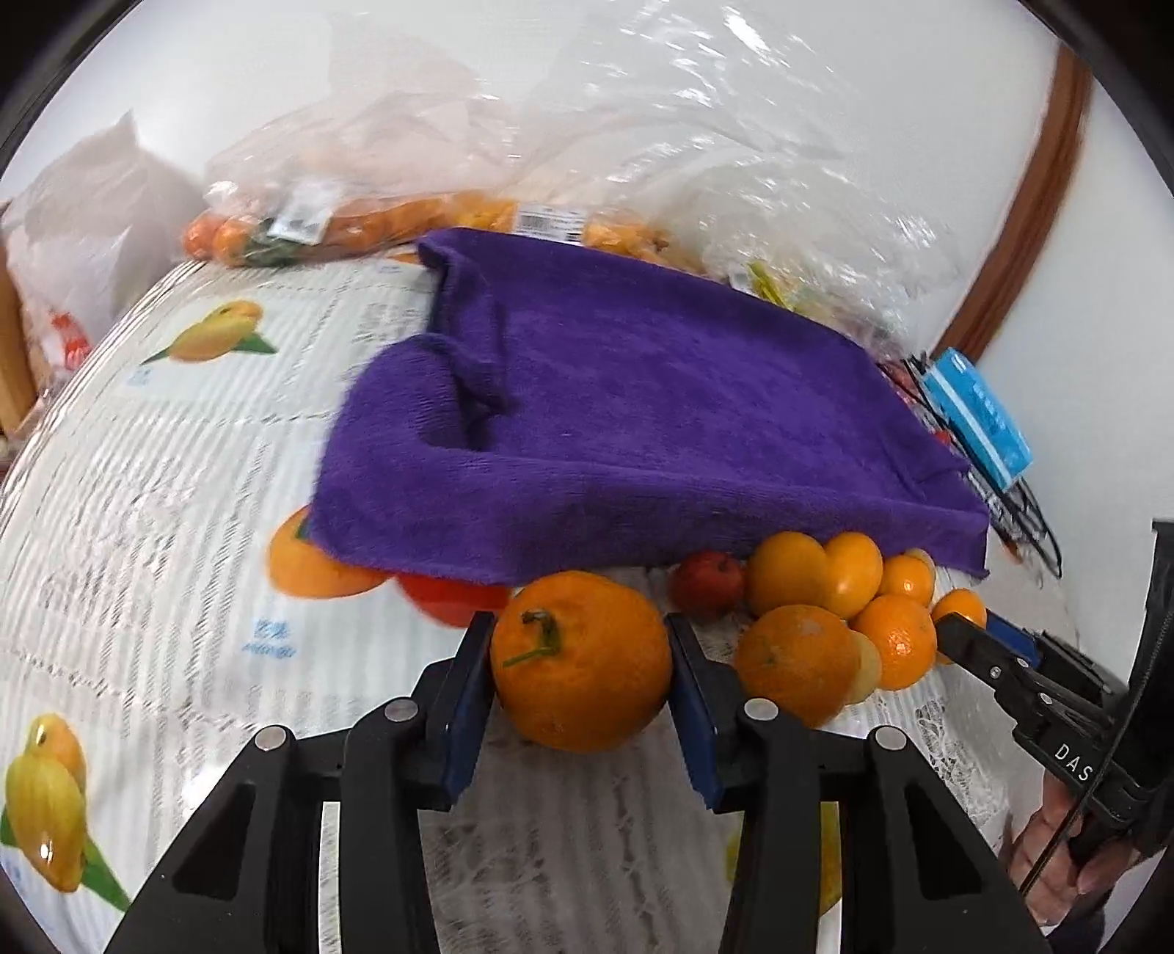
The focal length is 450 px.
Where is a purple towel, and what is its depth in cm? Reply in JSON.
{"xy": [585, 409], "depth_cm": 19.8}
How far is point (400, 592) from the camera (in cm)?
12.6
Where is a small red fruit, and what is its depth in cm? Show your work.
Location: (706, 584)
Edge pixels: (706, 550), (706, 619)
Span in pixels = 619 - 550 = 69 px
Actual span ~ 2.3 cm
Depth = focal length * actual span / span in pixels = 450 * 2.3 / 69 = 15.0 cm
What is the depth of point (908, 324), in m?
0.29
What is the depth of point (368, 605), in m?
0.12
